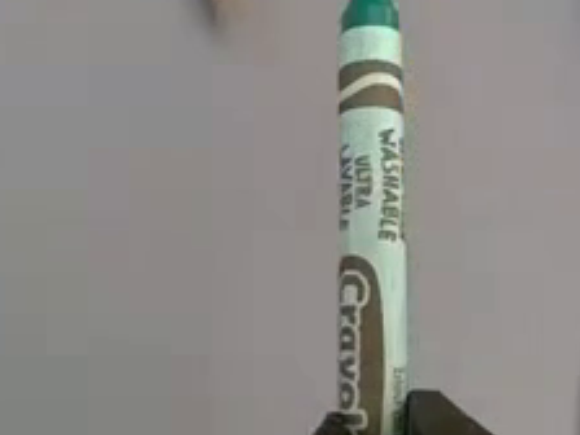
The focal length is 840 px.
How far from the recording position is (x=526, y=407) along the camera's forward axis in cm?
24.6

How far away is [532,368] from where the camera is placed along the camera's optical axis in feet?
0.811

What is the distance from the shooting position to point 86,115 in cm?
19.4

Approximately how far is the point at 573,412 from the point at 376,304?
178mm

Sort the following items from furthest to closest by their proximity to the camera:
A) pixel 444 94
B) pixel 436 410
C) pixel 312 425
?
pixel 444 94
pixel 312 425
pixel 436 410

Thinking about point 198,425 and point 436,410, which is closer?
point 436,410

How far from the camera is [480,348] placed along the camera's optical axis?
0.239 m

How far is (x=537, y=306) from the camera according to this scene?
0.248 meters

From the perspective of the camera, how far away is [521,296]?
24.6 cm

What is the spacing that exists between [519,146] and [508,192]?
0.014 metres

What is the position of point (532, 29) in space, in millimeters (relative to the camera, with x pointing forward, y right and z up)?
(250, 70, 54)

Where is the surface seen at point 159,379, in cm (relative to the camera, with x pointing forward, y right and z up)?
(19.9, -3.2, -3.9)

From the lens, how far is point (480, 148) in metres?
0.241

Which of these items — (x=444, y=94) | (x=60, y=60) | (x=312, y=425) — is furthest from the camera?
(x=444, y=94)

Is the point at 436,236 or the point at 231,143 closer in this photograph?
the point at 231,143

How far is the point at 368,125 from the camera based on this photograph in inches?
4.19

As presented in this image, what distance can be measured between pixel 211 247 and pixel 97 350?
0.122 ft

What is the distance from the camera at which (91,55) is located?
0.194 m

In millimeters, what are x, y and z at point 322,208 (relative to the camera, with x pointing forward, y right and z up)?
(219, 8, 2)

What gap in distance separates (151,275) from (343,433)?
11.4 centimetres

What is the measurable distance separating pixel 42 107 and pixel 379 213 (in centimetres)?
11.1

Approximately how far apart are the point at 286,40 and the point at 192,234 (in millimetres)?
55

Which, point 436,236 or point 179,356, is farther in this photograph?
point 436,236
